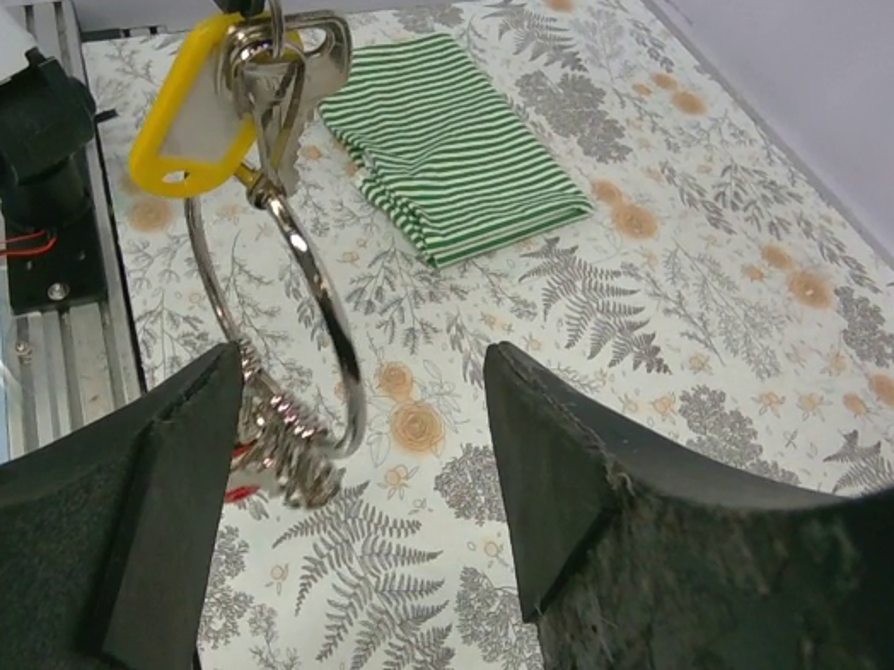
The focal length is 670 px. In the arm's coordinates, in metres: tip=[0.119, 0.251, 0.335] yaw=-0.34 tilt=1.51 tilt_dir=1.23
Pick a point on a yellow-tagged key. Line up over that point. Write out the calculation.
Yellow-tagged key: at (193, 144)
Going straight down, the gripper lands at: (313, 611)
Error right in the image ~ -0.036 m
Error up in the image ~ 0.017 m
Image right, in the arm's axes = (cos(yaw), sin(yaw)) = (cos(-0.34), sin(-0.34)) = (0.943, -0.333)
Image up, in the arm's axes = (-sin(yaw), cos(yaw)) = (0.333, 0.943)
Move = error right * image right + error up * image up = -0.036 * (0.943, -0.333) + 0.017 * (0.333, 0.943) = (-0.028, 0.028) m
Target = tip + move = (0.119, 0.251) + (-0.028, 0.028) = (0.091, 0.279) m
Length of the move = sqrt((-0.028)**2 + 0.028**2) = 0.040 m
Lined up before moving (within 0.02 m)? 0.040 >= 0.02, so no
